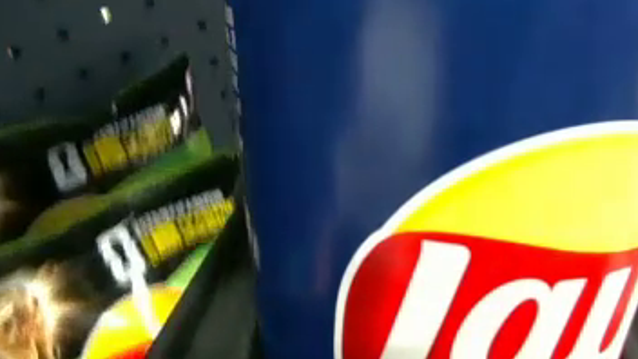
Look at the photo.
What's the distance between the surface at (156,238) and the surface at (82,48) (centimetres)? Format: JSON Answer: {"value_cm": 12.6}
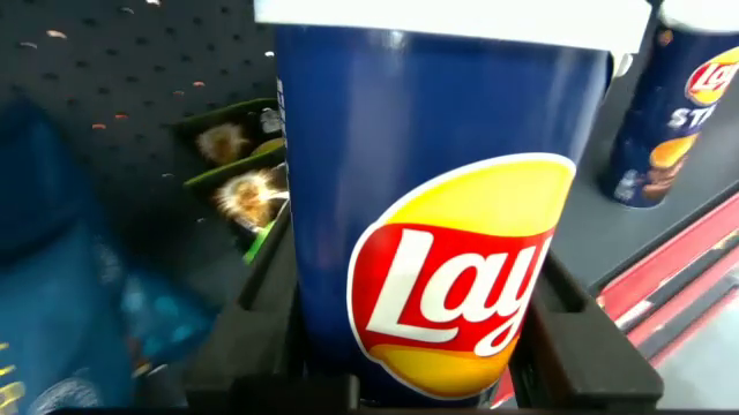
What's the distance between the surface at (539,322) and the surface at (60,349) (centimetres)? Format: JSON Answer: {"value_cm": 29.7}
